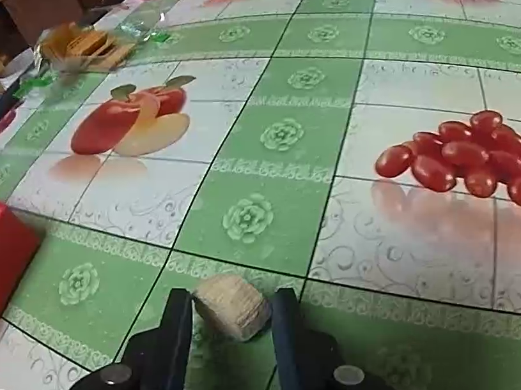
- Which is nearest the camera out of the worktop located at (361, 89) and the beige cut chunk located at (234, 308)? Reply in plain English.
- The beige cut chunk, by the look of it.
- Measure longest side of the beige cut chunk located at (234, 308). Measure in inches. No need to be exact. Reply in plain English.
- It measures roughly 1 inch.
